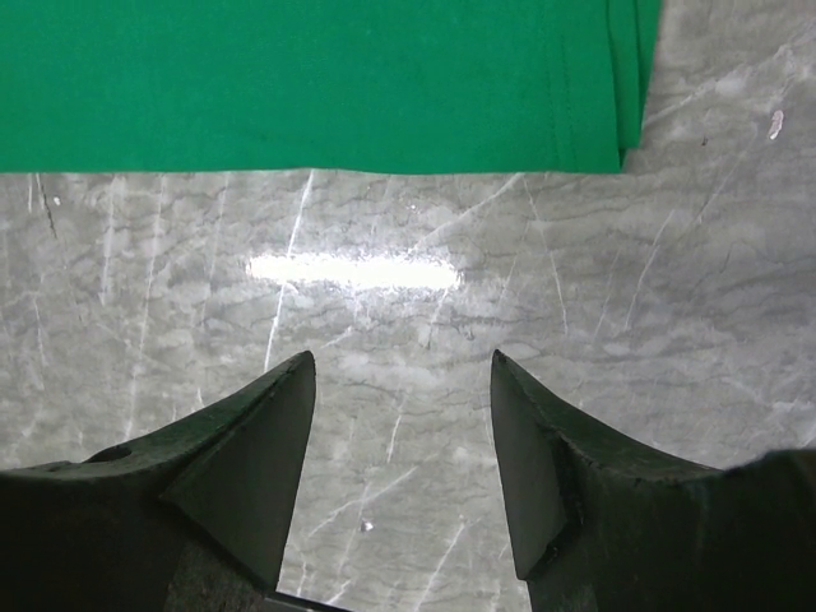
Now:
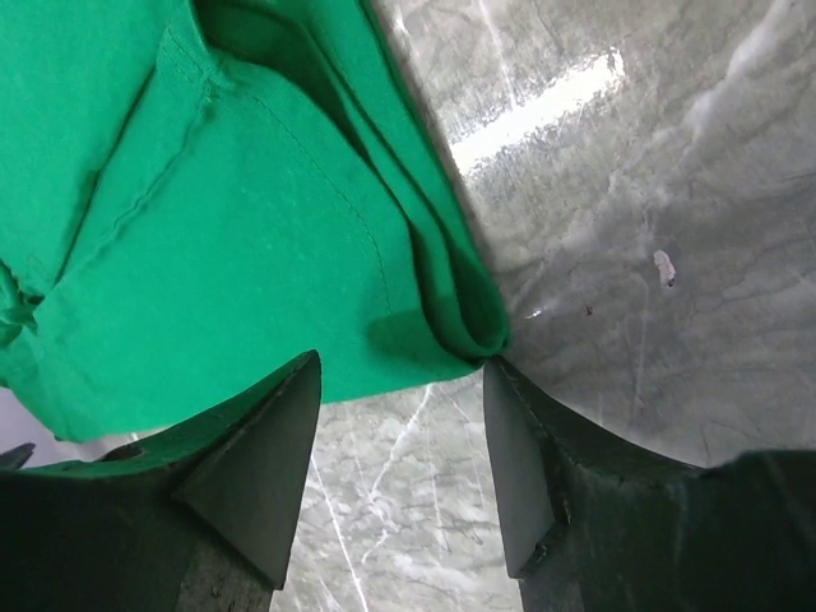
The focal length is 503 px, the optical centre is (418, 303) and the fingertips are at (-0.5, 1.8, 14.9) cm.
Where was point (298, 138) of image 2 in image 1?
out of view
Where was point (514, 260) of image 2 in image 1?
[669, 87]
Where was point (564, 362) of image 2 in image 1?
[659, 179]
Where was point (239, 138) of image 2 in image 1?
out of view
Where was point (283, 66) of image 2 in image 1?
out of view
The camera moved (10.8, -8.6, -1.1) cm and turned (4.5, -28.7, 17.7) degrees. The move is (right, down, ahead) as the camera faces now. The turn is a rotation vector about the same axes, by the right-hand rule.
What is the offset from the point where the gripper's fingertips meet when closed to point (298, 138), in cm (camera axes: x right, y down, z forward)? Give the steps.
Match in image 1: out of view, so can't triangulate
Depth ≈ 14.2 cm
Right of the camera = (x - centre x) * depth / focal length = (298 - 418) * 14.2 / 503 = -3.4 cm
Down from the camera = (y - centre y) * depth / focal length = (138 - 303) * 14.2 / 503 = -4.7 cm
From the fingertips = (right, down, depth) - fingertips = (-3.4, -4.7, 14.2) - (-0.5, 1.8, 14.9) = (-2.9, -6.5, -0.7) cm
Between the fingers? no
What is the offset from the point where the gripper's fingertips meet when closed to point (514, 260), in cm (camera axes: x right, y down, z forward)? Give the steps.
Match in image 1: (669, 87)
Lens distortion: small
Without the rotation = (669, 87) rotated by (-4.5, 28.7, -17.7) degrees = (972, -97)
Shift in x = 972 - 514 = 458 px
Pixels from centre = 972 - 418 = 554 px
Depth = (focal length * move right - pixels from centre * move ahead) / shift = (503 * 10.8 - 554 * (-1.1)) / 458 = (5432.4 - (-609.4)) / 458 = 6041.8 / 458 = 13.2 cm
Right of the camera = (x - centre x) * depth / focal length = (514 - 418) * 13.2 / 503 = 2.5 cm
Down from the camera = (y - centre y) * depth / focal length = (260 - 303) * 13.2 / 503 = -1.1 cm
From the fingertips = (right, down, depth) - fingertips = (2.5, -1.1, 13.2) - (-0.5, 1.8, 14.9) = (3.0, -2.9, -1.7) cm
Between the fingers? no
